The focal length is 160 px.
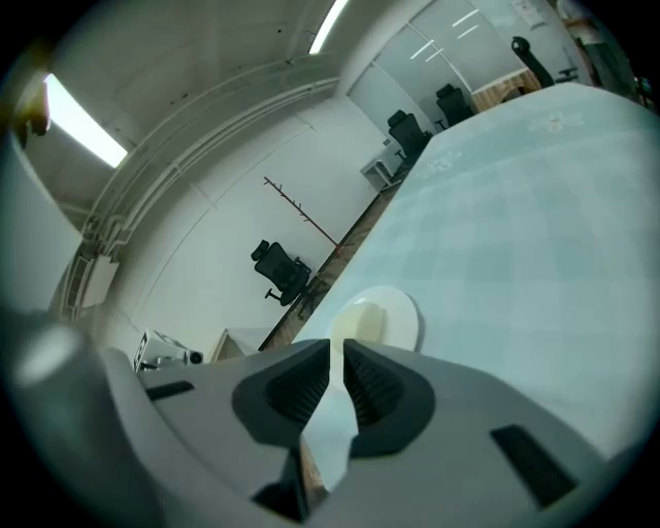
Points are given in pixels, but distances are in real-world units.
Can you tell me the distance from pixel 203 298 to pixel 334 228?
242.4 centimetres

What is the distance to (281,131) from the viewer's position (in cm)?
226.6

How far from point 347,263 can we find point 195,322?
2507mm

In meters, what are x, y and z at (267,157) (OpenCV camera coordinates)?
(-1.134, -1.773, 2.207)

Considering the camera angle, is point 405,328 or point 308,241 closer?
point 405,328

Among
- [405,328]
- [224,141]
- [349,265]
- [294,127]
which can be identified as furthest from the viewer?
[294,127]

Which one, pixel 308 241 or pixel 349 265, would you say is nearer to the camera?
pixel 349 265

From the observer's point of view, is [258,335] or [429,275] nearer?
[429,275]

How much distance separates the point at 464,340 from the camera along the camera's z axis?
108 mm

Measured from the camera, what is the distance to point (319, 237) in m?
2.641

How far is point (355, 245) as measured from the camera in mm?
2430

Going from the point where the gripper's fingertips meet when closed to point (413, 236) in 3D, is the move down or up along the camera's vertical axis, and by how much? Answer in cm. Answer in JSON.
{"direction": "up", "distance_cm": 10.1}

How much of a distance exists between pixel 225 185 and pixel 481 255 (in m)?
2.850

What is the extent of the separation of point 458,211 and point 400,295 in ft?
0.568

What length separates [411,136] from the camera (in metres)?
1.894

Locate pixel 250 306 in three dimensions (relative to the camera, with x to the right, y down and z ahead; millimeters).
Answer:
(-1312, 678, 2187)

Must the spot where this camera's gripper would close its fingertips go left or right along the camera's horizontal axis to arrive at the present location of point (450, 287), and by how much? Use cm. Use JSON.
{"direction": "right", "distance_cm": 13.8}

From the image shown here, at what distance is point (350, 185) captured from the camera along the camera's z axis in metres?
2.869

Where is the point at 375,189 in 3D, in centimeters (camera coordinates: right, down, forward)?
(88.0, -159.7, 314.5)

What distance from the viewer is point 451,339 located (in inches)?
4.66

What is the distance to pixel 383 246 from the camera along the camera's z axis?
32.0 centimetres

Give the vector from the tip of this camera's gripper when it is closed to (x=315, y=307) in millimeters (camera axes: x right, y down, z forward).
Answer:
(-255, 533, 1872)

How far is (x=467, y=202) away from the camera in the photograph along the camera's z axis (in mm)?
206

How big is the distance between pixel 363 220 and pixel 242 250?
2.196 m

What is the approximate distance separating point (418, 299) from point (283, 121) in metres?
3.598

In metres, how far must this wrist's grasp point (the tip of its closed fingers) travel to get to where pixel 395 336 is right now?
0.103

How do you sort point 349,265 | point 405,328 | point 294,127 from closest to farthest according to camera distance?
point 405,328 < point 349,265 < point 294,127
